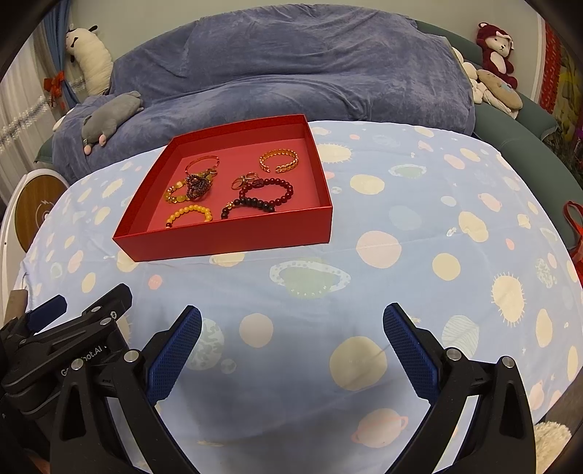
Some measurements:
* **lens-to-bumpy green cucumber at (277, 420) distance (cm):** not found
